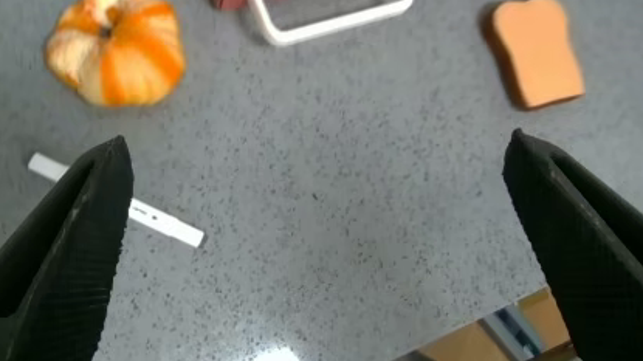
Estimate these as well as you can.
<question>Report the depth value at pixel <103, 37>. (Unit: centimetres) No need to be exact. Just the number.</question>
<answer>38</answer>
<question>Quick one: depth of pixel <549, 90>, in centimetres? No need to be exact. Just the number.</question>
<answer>53</answer>
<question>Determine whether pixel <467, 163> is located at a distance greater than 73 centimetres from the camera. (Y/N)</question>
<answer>N</answer>
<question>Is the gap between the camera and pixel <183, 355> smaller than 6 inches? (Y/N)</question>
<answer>N</answer>
